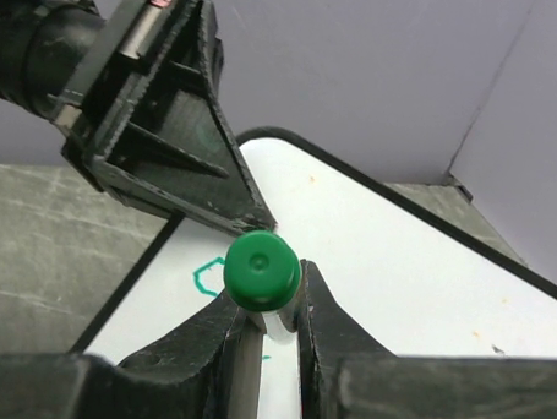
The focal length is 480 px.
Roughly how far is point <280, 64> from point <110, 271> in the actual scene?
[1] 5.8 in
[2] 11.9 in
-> 2
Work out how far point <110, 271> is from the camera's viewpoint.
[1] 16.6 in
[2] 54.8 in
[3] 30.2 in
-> 1
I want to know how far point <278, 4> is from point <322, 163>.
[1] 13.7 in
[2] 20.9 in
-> 1
